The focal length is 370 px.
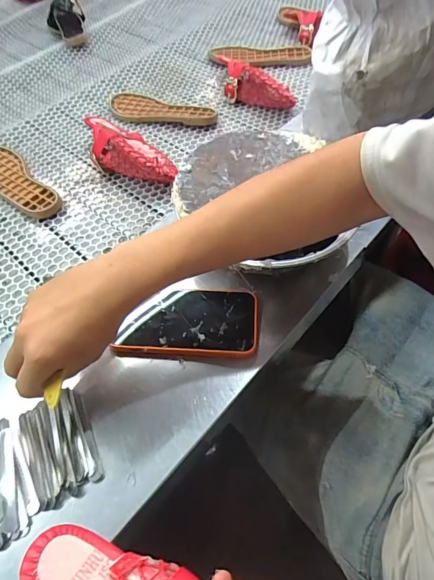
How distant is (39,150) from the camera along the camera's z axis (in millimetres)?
654

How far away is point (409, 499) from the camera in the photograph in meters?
0.394

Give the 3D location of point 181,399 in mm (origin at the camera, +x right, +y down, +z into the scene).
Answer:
(-35, 110, 367)

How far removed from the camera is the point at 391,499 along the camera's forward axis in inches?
15.92

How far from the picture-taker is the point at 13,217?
0.560 metres

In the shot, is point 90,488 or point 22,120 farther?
point 22,120

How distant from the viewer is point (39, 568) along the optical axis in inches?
9.38

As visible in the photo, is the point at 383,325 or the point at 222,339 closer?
the point at 222,339

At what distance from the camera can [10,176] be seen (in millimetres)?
602

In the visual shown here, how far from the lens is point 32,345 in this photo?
0.922 ft

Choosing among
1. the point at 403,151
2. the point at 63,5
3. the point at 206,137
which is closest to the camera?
the point at 403,151

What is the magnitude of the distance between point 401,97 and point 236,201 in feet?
1.250

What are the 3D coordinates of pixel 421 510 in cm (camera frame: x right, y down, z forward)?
(20.8, 22.5, 37.3)

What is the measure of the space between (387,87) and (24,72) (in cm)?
74.6

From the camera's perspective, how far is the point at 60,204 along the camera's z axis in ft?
1.853

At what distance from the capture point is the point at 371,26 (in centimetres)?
47.7

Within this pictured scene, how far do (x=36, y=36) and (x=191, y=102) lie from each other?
0.488m

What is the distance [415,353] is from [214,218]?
0.386 meters

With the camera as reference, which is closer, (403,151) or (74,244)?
(403,151)

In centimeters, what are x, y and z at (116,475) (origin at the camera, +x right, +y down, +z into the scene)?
(-9.1, 16.7, 33.1)

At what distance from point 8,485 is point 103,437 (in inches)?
3.46

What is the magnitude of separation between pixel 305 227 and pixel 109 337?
19.3cm

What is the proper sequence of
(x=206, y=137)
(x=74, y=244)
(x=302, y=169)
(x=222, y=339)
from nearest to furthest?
(x=302, y=169) < (x=222, y=339) < (x=74, y=244) < (x=206, y=137)
